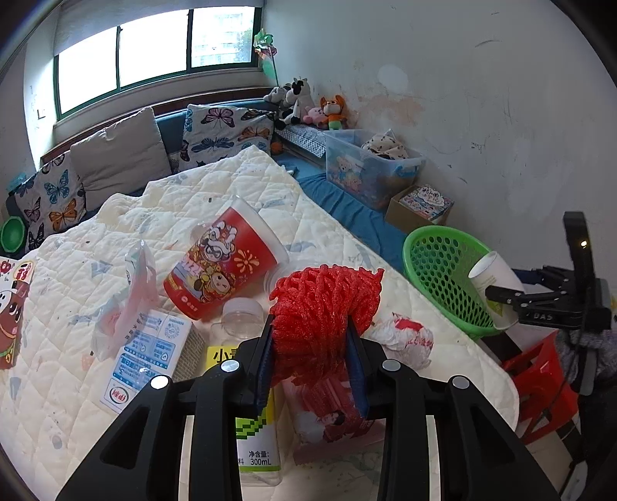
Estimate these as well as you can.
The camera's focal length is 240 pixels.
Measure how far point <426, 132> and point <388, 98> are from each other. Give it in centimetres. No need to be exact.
28
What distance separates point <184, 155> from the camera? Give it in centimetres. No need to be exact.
119
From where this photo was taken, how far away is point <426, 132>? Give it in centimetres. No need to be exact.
86
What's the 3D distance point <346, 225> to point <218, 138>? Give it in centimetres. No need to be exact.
97
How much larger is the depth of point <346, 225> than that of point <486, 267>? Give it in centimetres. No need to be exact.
66
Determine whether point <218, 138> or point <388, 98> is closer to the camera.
point <388, 98>
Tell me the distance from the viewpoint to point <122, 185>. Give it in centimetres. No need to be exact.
100
